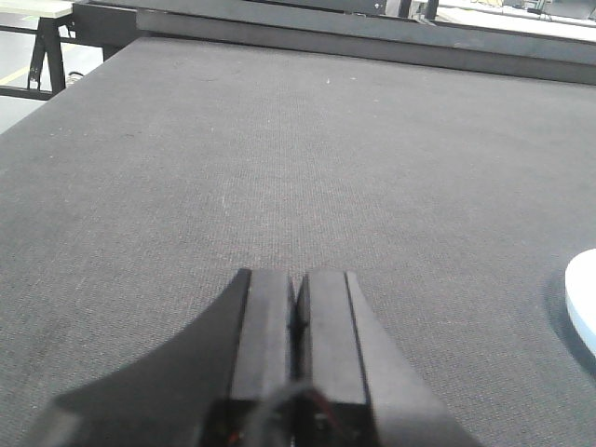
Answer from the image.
How far is the point at x=304, y=185 to the point at x=338, y=244, in centimeters?
9.8
Can you see whether the point at x=504, y=196 or the point at x=162, y=223 is farther from the camera?
point at x=504, y=196
Is the point at x=297, y=76 less than 100 cm out from the lens? (Y/N)
Y
Of the point at x=318, y=351 and the point at x=338, y=244, is the latter farther from the camera? (Y/N)
Y
How far away does the point at x=180, y=150 sit from the point where this was shot, in centimeters?
47.0
Tell me the distance from the viewpoint to the point at x=304, y=185. Measure in centimeters.
43.5
